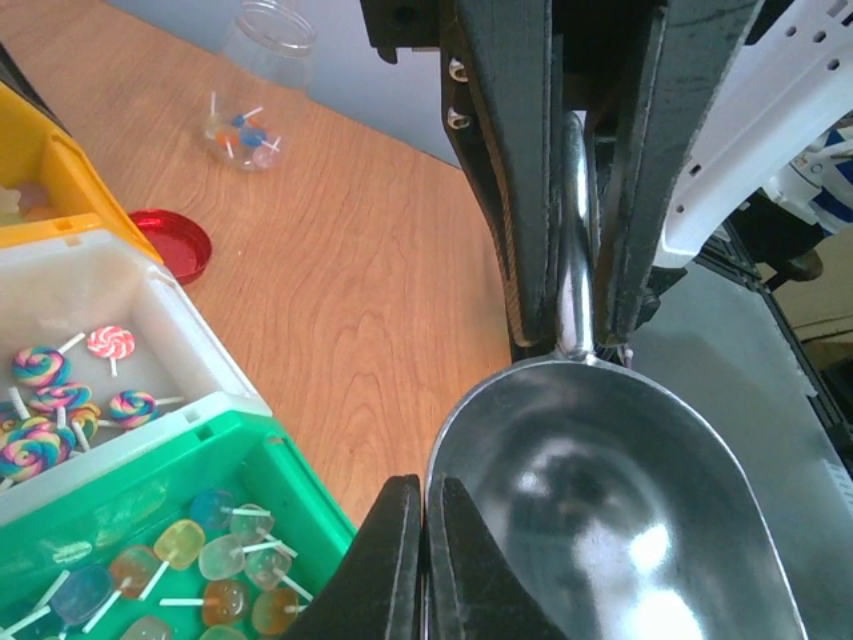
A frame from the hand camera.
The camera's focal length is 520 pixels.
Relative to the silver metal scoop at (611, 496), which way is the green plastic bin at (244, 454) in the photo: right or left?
Left
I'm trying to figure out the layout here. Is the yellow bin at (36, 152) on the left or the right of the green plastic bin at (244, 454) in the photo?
Left
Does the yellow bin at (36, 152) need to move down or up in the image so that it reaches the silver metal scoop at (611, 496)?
Down
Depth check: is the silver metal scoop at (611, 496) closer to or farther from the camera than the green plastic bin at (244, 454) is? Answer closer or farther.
Closer
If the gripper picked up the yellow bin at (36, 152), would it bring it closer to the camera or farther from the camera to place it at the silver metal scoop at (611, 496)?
Closer
